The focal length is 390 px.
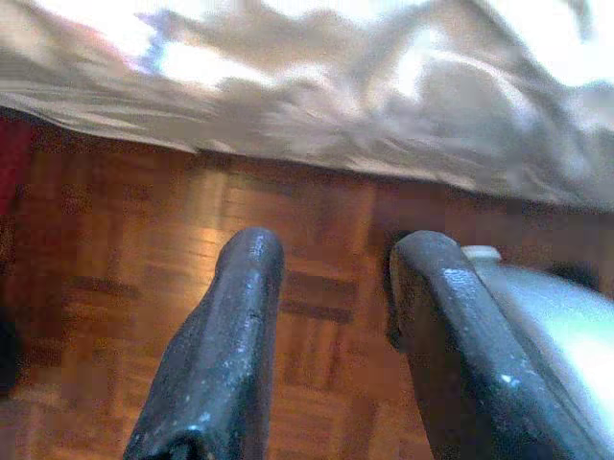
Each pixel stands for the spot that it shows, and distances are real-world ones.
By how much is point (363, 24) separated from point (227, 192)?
0.472m

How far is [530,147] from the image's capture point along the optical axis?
0.955 ft

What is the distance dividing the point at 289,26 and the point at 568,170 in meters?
0.257

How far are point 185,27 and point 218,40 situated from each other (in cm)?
2.0

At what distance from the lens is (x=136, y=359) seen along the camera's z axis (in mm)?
712

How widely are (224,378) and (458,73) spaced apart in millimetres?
246

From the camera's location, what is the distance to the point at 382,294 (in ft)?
2.203

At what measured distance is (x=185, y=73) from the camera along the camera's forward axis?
243 mm

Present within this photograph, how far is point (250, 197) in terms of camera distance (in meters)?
0.654

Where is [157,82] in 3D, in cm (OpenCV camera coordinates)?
(-10.4, -10.1, 25.6)

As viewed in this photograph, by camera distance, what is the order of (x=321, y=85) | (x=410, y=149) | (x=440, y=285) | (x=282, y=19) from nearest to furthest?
(x=440, y=285) < (x=282, y=19) < (x=321, y=85) < (x=410, y=149)

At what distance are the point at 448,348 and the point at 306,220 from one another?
23.44 inches

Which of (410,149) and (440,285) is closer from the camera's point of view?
(440,285)

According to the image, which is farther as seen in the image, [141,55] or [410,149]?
[410,149]

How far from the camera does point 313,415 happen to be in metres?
0.704

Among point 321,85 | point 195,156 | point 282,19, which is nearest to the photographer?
point 282,19

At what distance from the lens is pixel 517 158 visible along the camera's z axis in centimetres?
31.4

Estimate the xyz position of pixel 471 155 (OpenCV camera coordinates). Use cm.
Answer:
(13.7, -6.5, 32.4)

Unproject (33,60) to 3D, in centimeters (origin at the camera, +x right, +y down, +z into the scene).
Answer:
(-18.7, -11.5, 25.1)

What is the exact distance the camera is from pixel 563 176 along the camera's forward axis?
1.089 feet

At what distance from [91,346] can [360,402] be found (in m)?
0.518

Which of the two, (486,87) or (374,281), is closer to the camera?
(486,87)

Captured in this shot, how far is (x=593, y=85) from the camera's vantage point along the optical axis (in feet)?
0.767
